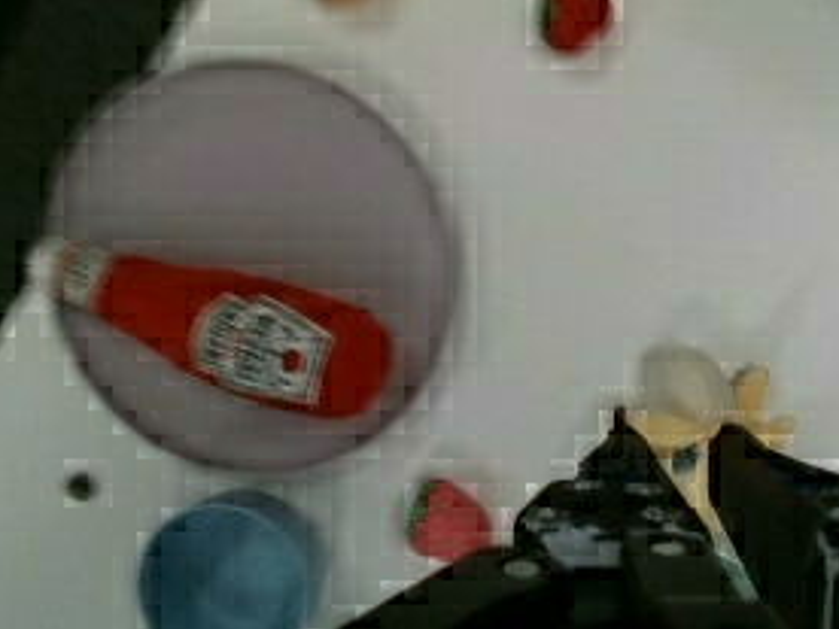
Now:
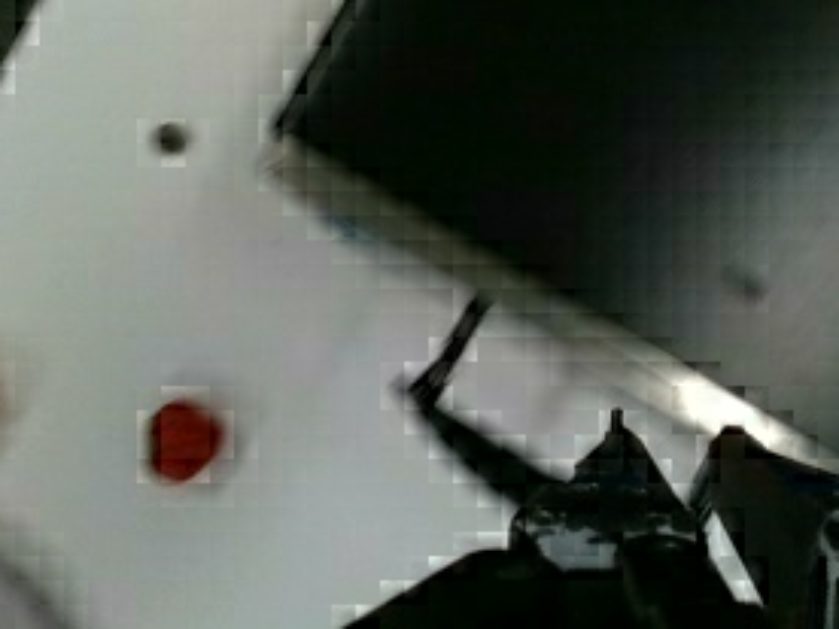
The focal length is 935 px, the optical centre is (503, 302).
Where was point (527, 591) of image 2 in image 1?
on the gripper
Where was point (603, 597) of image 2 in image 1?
on the gripper
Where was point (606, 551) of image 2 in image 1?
on the gripper
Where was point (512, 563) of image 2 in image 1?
on the gripper
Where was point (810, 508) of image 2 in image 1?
on the gripper
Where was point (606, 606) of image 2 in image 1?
on the gripper
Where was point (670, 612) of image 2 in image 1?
on the gripper
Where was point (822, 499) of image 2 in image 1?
on the gripper
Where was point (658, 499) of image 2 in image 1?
on the gripper
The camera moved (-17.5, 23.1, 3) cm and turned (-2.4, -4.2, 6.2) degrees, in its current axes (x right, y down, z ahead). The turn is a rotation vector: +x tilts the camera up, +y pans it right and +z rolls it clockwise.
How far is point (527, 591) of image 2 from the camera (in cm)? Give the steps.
In image 1: it moves with the camera, so can't triangulate
Depth ≈ 10.8 cm
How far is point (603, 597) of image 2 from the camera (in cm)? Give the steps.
In image 1: it moves with the camera, so can't triangulate
Depth ≈ 10.3 cm
